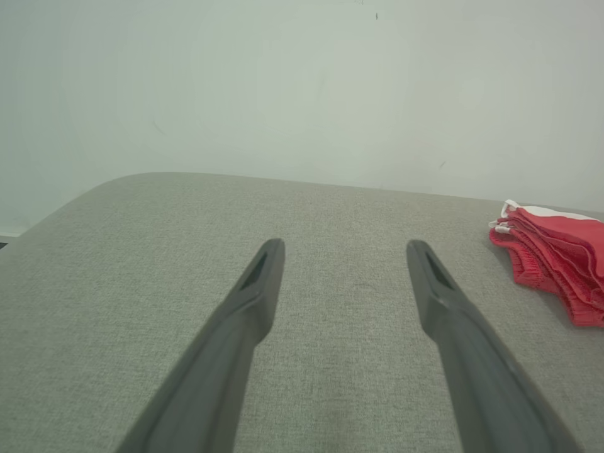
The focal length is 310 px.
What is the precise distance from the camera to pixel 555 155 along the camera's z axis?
1.935 feet

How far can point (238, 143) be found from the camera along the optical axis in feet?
2.110

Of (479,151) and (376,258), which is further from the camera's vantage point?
(479,151)

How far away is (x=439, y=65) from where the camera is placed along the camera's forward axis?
1.771 ft

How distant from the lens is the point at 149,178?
0.484 metres

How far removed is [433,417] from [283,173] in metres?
0.556

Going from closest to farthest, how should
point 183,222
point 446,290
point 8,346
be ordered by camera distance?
point 446,290, point 8,346, point 183,222

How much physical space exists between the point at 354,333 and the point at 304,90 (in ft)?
1.631

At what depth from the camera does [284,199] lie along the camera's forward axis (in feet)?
1.328

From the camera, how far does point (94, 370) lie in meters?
0.200

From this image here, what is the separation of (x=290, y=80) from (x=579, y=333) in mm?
567

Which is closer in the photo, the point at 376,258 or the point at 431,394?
the point at 431,394

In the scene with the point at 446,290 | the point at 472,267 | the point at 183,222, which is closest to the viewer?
the point at 446,290

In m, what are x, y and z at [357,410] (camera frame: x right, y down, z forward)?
(0.034, 0.113, 0.178)

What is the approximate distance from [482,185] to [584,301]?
47.9 centimetres

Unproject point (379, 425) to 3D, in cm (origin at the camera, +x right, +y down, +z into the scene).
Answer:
(4.6, 11.9, 17.1)

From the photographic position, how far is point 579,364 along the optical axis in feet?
0.650

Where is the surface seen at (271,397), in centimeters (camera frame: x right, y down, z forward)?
(-1.9, 10.6, 18.6)

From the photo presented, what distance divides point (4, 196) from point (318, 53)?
30.96 inches

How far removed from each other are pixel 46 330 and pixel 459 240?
1.257ft

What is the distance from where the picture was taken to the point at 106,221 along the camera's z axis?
1.169 feet

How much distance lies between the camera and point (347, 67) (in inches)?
22.01

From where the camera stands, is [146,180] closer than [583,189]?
Yes
